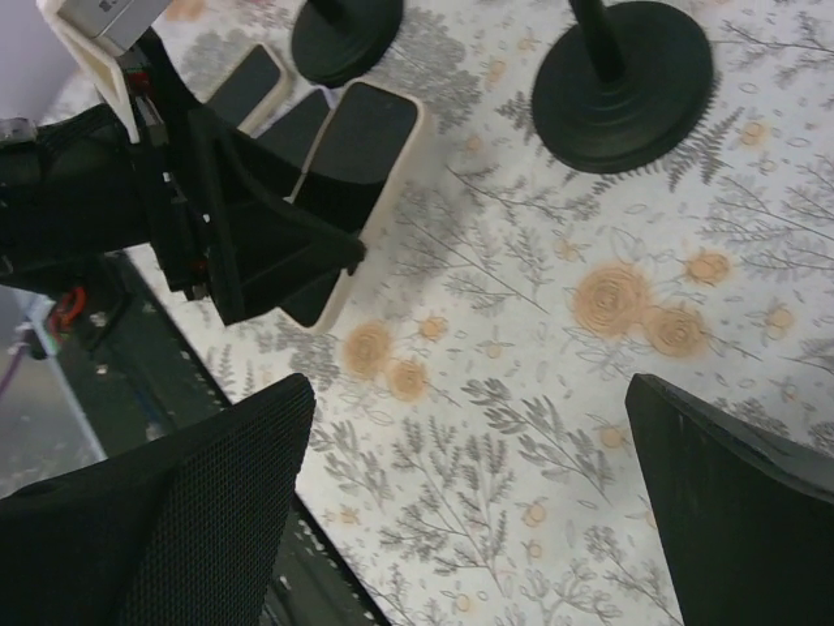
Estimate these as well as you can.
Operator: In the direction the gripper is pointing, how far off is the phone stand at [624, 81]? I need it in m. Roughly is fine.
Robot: about 0.24m
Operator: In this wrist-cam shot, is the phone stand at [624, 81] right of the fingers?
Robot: yes
